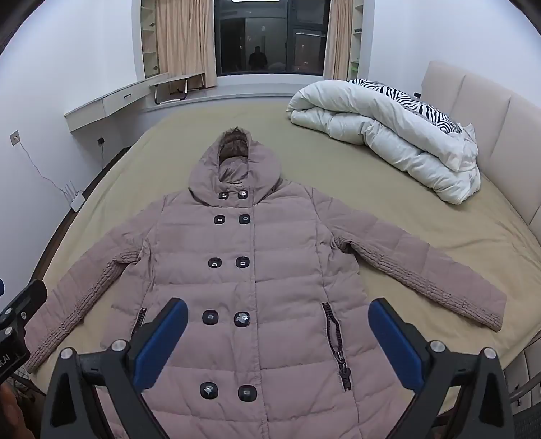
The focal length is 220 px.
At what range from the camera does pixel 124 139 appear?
6.457ft

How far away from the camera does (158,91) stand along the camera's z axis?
6.068 feet

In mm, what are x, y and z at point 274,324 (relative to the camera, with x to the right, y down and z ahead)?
(5, 152, 294)

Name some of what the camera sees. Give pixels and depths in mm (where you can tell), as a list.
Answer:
- padded headboard (492, 119)
- rolled white duvet (384, 137): 704 mm

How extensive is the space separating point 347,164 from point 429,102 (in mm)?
1305

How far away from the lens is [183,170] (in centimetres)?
66.5

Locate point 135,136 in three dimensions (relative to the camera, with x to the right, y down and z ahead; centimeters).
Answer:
(-148.7, -93.5, 197.3)

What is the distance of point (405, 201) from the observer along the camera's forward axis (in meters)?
0.562

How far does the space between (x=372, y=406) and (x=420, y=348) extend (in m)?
0.259

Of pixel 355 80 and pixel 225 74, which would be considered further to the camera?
pixel 225 74

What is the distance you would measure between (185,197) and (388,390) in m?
0.578

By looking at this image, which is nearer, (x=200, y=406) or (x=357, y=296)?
(x=200, y=406)

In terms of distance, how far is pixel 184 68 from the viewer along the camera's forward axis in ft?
6.896

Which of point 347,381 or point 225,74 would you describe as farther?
point 225,74

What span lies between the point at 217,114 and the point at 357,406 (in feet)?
4.451

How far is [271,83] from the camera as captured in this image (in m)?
2.412

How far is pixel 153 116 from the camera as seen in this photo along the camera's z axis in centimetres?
185.4

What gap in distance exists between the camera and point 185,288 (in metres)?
0.340
